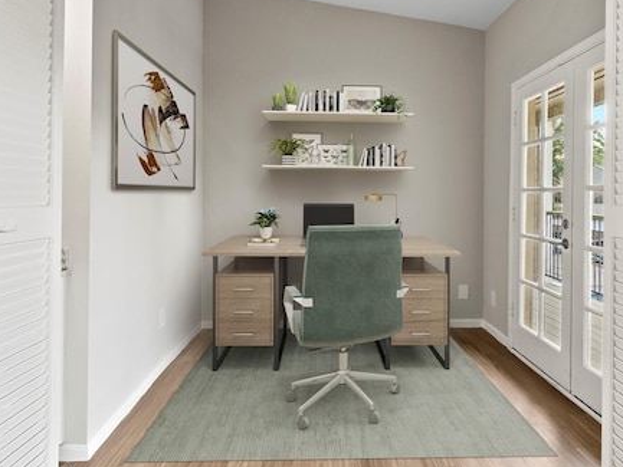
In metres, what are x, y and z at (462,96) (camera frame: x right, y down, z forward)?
(1.29, -1.17, 3.48)

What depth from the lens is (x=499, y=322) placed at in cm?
330

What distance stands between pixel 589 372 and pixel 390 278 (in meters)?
1.19

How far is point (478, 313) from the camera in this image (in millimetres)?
3616

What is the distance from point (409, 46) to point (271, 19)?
118 centimetres

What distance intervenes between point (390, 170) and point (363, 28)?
4.01 ft

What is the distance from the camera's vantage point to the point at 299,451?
1880mm

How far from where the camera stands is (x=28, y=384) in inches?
45.9

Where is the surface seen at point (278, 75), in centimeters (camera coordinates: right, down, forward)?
(-27, -133, 347)

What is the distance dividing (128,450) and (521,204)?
2.81 m

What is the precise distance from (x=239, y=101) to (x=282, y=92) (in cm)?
37

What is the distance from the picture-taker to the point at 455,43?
3449mm

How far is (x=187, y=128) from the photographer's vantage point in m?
2.99

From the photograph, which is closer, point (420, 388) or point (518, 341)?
point (420, 388)

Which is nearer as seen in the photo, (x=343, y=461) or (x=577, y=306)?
(x=343, y=461)

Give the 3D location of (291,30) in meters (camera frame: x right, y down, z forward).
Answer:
(-0.16, -1.70, 3.44)

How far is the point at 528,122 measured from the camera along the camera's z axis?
287 cm

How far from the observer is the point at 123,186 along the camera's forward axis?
82.5 inches

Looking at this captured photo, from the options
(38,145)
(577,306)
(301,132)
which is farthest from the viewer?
(301,132)

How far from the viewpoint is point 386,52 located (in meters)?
3.45

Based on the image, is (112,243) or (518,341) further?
(518,341)

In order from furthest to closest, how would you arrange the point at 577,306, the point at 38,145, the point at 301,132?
the point at 301,132, the point at 577,306, the point at 38,145

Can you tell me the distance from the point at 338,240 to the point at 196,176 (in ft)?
5.69
